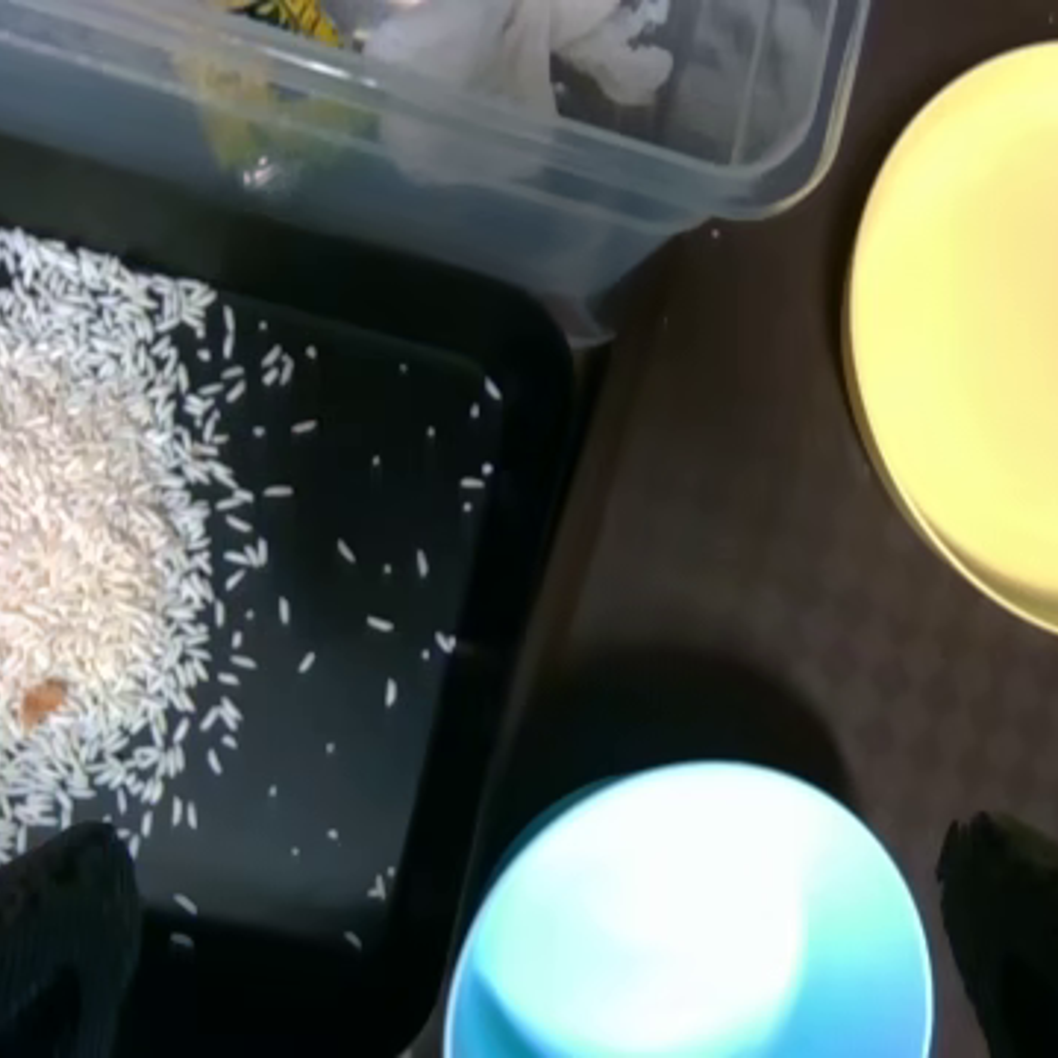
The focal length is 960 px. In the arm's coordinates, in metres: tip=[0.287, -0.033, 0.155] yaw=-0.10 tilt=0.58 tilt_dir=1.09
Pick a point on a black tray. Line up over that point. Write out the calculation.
Black tray: pixel (424, 739)
Spot straight below the gripper: (382, 707)
Offset right in the picture ≈ 0.011 m
Offset up in the picture ≈ -0.009 m
Picture right, in the arm's axes = (cos(yaw), sin(yaw)) = (cos(-0.10), sin(-0.10)) = (0.995, -0.100)
Picture up, in the arm's axes = (-sin(yaw), cos(yaw)) = (0.100, 0.995)
Move = offset right × picture right + offset up × picture up = 0.011 × (0.995, -0.100) + (-0.009) × (0.100, 0.995) = (0.010, -0.010) m
New position = tip + move = (0.287, -0.033) + (0.010, -0.010) = (0.297, -0.043) m
Length of the move = √(0.010² + (-0.010)²) = 0.014 m
Lined up before moving (within 0.02 m)? 0.014 < 0.02, so yes
